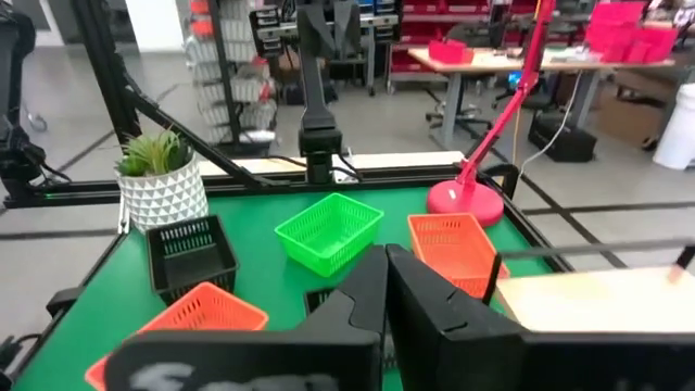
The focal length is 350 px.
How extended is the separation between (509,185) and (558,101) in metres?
3.444

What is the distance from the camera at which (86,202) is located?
0.723 m

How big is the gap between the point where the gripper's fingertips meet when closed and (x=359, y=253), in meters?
0.470

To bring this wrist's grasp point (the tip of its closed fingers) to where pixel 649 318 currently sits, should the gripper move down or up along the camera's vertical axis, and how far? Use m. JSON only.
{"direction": "down", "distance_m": 0.079}

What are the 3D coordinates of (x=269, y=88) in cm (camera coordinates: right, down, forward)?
(-74.3, -102.9, 328.4)

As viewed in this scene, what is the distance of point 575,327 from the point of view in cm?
28.2

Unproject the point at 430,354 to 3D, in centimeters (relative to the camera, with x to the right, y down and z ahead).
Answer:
(1.5, 2.9, 6.5)

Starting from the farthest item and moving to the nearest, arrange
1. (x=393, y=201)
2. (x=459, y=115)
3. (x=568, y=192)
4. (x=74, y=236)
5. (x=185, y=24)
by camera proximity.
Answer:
(x=459, y=115) > (x=185, y=24) > (x=568, y=192) > (x=74, y=236) > (x=393, y=201)

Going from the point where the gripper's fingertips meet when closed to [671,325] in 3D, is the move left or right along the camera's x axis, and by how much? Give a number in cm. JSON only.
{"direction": "right", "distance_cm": 24.8}

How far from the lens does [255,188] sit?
2.409 feet

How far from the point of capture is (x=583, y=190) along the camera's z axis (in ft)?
7.642

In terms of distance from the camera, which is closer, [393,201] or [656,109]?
[393,201]

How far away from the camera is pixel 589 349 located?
0.117 ft

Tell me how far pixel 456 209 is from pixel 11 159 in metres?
0.839

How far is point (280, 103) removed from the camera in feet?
12.976

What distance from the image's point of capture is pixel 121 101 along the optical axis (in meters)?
0.613

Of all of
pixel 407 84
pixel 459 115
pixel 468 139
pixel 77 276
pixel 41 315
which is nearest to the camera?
pixel 41 315

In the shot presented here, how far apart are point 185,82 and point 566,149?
3927 millimetres

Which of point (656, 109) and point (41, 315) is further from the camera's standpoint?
point (656, 109)

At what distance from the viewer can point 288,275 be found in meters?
0.535

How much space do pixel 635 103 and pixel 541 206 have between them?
63.48 inches

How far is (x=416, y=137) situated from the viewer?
3.178 metres

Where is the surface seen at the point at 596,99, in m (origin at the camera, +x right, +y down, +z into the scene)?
(2.268, -0.919, 3.223)

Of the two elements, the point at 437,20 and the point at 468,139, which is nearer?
the point at 468,139

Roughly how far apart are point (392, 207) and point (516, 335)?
0.660 metres

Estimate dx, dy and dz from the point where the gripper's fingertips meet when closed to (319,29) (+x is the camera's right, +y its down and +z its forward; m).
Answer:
(-0.043, -0.199, 0.266)

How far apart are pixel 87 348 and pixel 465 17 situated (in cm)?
454.3
